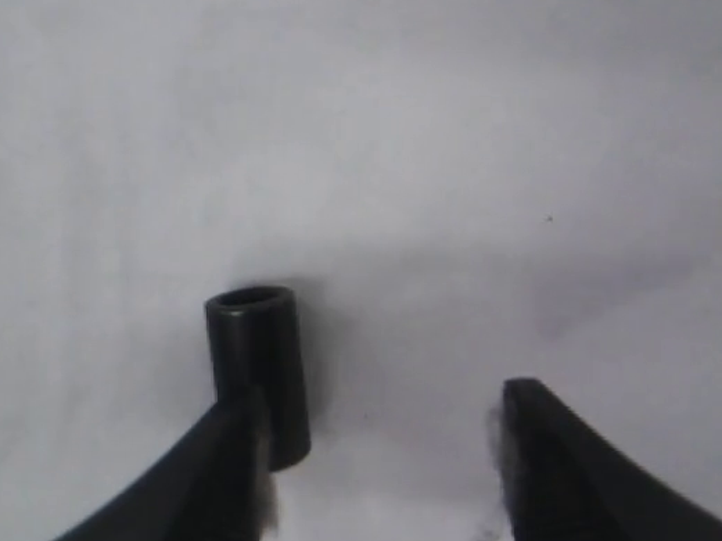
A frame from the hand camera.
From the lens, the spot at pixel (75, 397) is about 6.0 inches away.
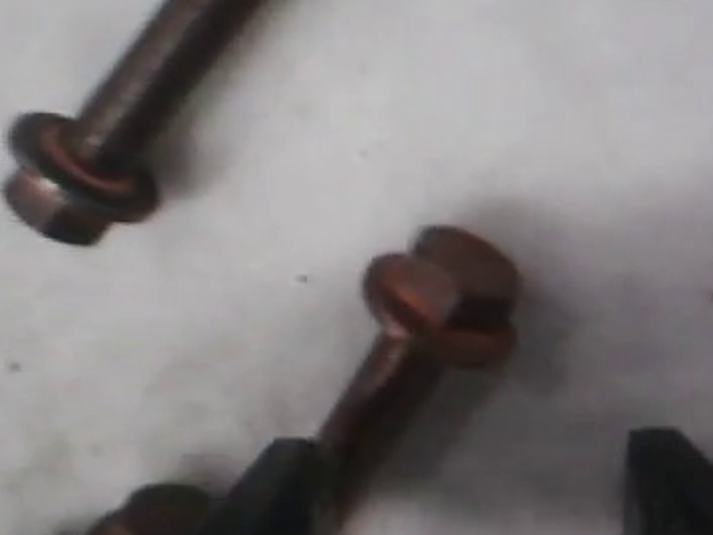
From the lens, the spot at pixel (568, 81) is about 4.7 inches away.
